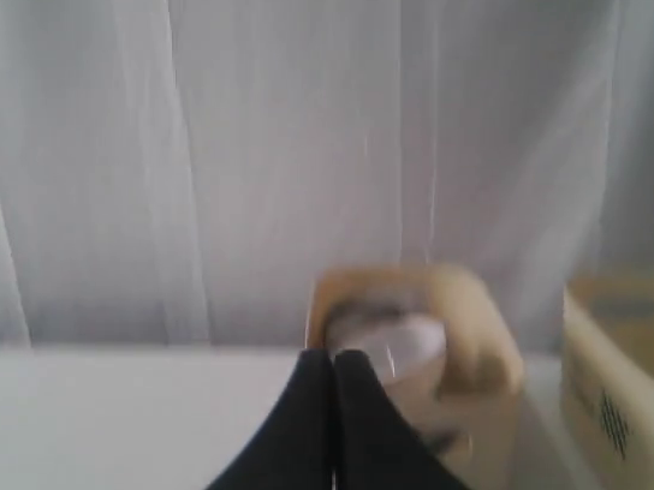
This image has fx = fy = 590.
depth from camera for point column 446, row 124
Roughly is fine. The depth is 741 mm.
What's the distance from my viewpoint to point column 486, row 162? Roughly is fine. The camera is 758 mm from point column 486, row 162.
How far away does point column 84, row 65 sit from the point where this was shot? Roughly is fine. Somewhere near 743 mm.
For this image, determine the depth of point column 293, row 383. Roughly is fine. Roughly 100 mm.
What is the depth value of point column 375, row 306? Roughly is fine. I'd say 676 mm.
